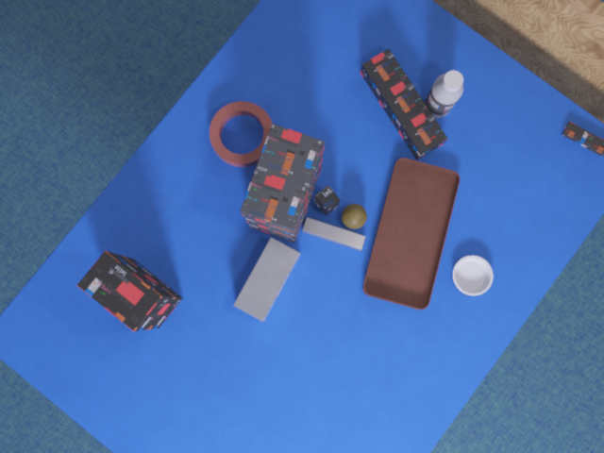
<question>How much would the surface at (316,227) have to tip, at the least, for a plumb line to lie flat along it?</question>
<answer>around 89°</answer>
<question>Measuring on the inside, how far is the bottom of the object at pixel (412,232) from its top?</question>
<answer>around 16 millimetres</answer>
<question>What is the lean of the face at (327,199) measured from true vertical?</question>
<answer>around 89°</answer>
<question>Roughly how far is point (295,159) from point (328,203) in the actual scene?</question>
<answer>around 135 millimetres</answer>
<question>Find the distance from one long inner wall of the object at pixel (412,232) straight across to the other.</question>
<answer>around 109 millimetres</answer>
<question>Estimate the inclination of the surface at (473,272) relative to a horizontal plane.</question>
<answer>around 0°</answer>
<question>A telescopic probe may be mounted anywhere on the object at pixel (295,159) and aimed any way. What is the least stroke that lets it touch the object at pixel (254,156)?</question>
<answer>around 13 millimetres</answer>
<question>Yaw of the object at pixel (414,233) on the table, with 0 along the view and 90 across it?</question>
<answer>around 17°</answer>
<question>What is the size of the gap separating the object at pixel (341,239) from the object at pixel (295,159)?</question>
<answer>around 5 millimetres</answer>
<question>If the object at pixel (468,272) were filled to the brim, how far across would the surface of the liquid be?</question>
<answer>around 60 millimetres</answer>
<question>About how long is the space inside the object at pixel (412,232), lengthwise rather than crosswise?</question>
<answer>around 238 millimetres</answer>
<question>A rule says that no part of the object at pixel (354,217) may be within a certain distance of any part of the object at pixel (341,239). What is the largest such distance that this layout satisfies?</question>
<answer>around 6 millimetres</answer>
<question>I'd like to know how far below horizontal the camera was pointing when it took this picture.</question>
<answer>around 83°</answer>
